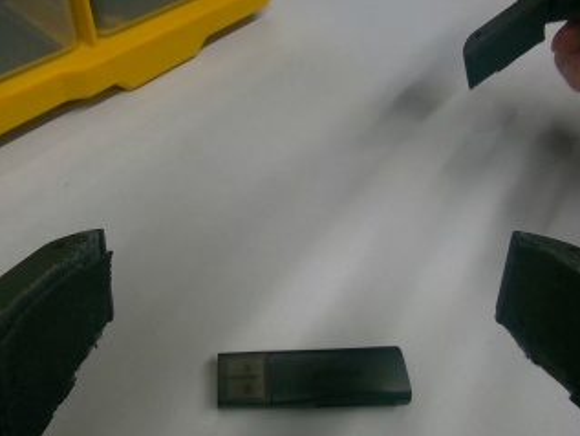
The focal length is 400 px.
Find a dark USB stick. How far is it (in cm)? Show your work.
Position in the image: (313, 376)
Opposite edges: (216, 381), (408, 375)
Apparent size = sqrt((408 - 216)^2 + (381 - 375)^2) = 192 px
True size ≈ 6.1 cm
Distance = focal length * true size / apparent size = 400 * 6.1 / 192 = 12.7 cm
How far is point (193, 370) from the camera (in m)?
0.130
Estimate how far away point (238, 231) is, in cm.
16.4
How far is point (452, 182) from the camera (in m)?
0.201
